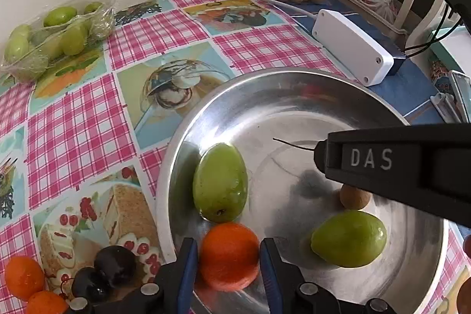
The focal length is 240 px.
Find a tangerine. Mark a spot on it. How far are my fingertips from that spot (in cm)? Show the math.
Where the fingertips would meet: at (225, 245), depth ≈ 13.1 cm
Tangerine: at (230, 247), depth ≈ 11.7 cm
Forward = object depth - fingertip depth = 11.7 - 13.1 = -1.4 cm
Right of the fingertips ≈ 0.2 cm
Down from the fingertips ≈ -0.3 cm
Distance = sqrt(forward^2 + right^2 + down^2) = sqrt((-1.4)^2 + 0.2^2 + (-0.3)^2) = 1.4 cm
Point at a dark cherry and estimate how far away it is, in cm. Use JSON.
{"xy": [114, 261], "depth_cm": 13.6}
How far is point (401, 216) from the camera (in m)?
0.17
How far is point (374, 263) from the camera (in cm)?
15.8
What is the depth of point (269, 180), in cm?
18.5
